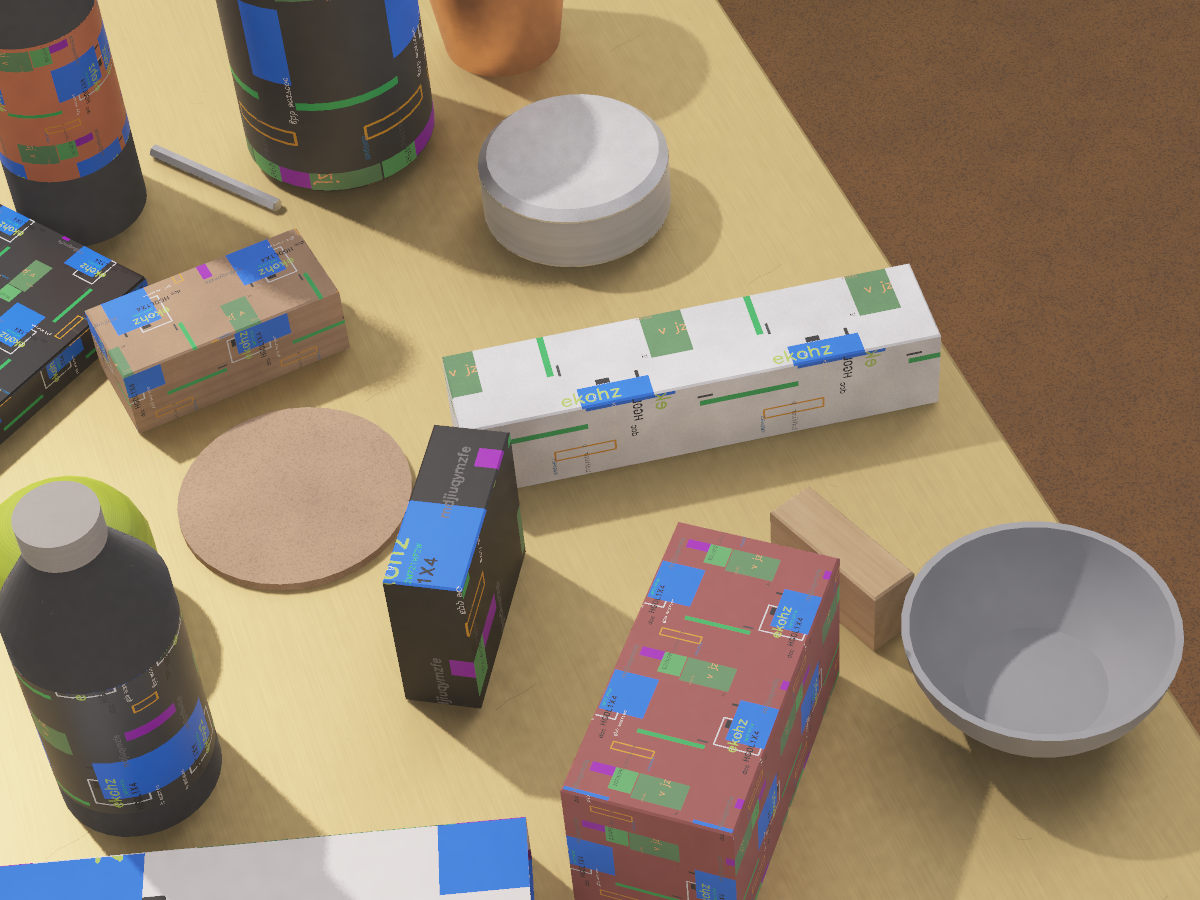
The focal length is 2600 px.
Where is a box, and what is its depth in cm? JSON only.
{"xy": [218, 329], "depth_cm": 109.3}
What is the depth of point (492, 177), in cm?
114.7
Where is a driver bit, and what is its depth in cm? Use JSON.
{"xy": [216, 178], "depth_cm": 120.4}
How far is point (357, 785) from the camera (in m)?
0.975
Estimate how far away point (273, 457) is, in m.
1.085
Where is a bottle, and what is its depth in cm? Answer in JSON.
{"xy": [106, 667], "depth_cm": 89.3}
